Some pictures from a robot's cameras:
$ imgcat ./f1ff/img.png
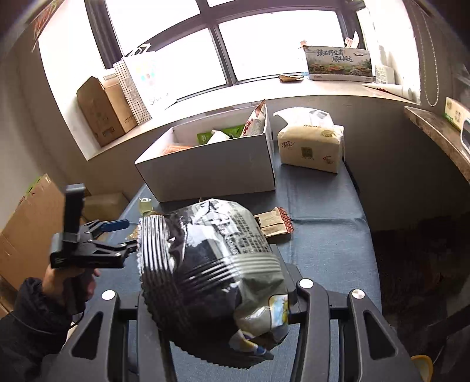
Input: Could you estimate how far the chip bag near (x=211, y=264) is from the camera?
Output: Roughly 2.4 inches.
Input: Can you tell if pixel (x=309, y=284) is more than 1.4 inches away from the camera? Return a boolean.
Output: true
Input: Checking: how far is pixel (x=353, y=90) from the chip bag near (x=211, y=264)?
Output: About 23.8 inches, straight-line.
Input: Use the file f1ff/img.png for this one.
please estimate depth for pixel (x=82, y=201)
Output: Looks like 6.7 inches.
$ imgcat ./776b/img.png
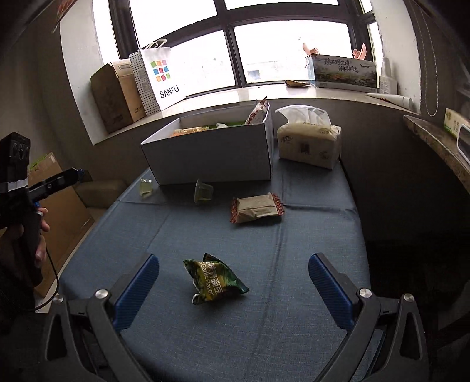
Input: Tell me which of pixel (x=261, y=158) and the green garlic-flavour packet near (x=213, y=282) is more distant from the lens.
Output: Farther: pixel (x=261, y=158)
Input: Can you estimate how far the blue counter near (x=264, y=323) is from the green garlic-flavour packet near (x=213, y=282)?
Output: 3.0 inches or so.
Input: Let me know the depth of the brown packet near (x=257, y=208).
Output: It's about 11.2 inches away.
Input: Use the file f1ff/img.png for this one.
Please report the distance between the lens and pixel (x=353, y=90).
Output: It's 14.7 inches away.
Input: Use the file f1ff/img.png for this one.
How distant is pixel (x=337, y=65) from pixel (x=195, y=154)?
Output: Looks like 27.5 inches.
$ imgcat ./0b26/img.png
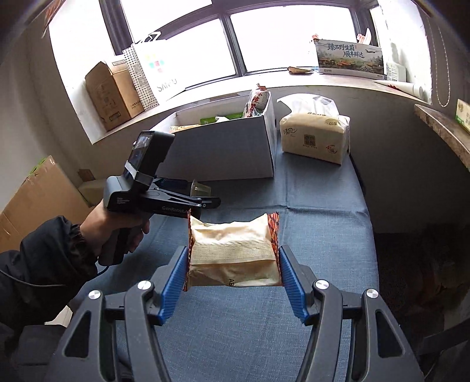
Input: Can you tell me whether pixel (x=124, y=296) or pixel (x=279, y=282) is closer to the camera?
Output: The nearer one is pixel (x=124, y=296).
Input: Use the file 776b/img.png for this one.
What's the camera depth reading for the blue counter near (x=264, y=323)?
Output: Approximately 6.5 inches.
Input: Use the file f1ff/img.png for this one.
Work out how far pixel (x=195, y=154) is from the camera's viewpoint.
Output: Roughly 12.6 inches.
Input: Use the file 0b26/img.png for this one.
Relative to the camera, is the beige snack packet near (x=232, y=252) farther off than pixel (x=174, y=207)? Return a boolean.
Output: false
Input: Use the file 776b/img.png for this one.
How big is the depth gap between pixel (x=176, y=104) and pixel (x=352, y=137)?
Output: Roughly 18.0 inches.
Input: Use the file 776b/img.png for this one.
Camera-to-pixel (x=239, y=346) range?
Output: Somewhere near 5.9 inches.
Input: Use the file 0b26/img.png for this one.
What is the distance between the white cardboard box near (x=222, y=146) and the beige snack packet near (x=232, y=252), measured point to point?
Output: Approximately 9.2 inches.
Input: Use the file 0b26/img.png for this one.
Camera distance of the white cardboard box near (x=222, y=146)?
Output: Roughly 12.0 inches.
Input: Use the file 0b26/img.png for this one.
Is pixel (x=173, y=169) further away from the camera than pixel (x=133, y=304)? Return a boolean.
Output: true
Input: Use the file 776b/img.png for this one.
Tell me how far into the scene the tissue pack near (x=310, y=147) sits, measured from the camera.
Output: 13.6 inches.
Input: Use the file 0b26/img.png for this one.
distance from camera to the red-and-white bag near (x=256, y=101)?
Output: 12.9 inches, roughly.
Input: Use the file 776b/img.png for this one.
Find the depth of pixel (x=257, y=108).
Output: 13.8 inches or so.
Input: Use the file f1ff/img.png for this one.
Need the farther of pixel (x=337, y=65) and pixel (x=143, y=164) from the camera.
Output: I'd go with pixel (x=337, y=65).
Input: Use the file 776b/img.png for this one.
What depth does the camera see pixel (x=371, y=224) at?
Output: Approximately 23.8 inches.
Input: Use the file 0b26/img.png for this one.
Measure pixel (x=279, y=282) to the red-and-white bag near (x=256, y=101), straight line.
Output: It's about 13.5 inches.
